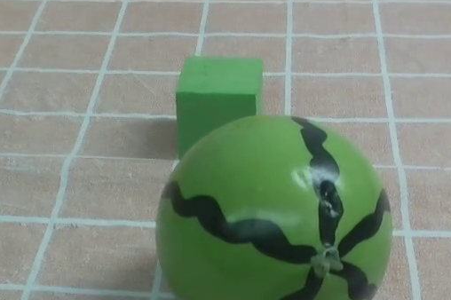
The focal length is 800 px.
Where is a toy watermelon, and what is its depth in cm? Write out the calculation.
Location: (273, 208)
Edge pixels: (165, 187), (383, 277)
Apparent size = sqrt((383 - 165)**2 + (277 - 187)**2) = 236 px
True size ~ 7.4 cm
Distance = focal length * true size / apparent size = 800 * 7.4 / 236 = 25.1 cm
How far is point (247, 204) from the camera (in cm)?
23.7
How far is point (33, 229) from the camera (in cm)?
34.1
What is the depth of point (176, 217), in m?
0.251
